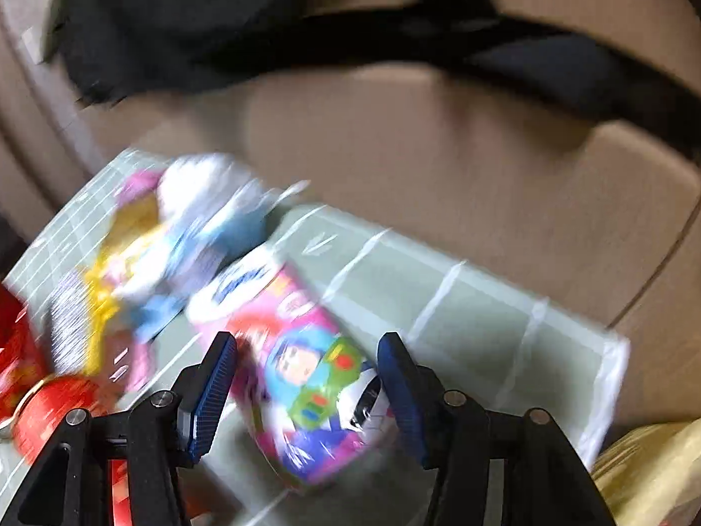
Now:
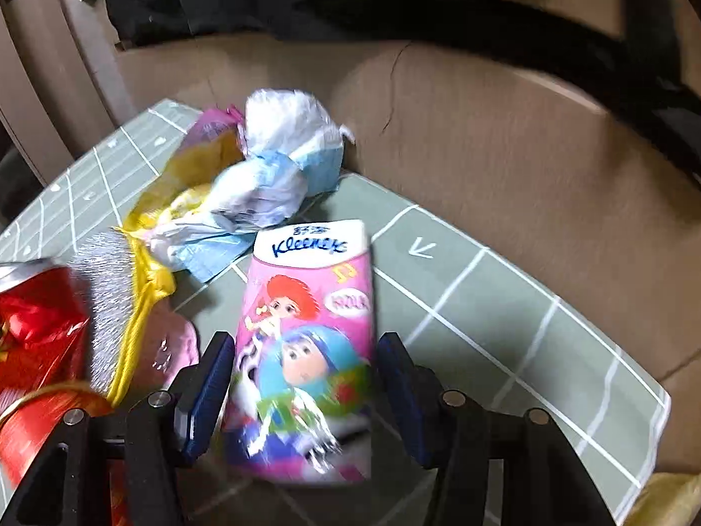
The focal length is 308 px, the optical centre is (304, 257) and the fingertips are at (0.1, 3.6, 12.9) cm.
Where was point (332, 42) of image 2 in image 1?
[221, 87]
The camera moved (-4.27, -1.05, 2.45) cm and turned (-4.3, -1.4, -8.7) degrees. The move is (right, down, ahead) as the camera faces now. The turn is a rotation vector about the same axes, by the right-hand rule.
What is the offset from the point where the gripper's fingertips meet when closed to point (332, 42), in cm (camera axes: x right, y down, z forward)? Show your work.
In image 1: (221, 87)
Lens distortion: too large to triangulate
Depth by eye: about 13.5 cm
Right of the camera: about 1.5 cm
Down from the camera: about -11.5 cm
From the fingertips = (right, down, depth) - fingertips = (1.5, -11.5, 13.5) - (0.1, 3.6, 12.9) = (1.4, -15.1, 0.6) cm
Between the fingers? no
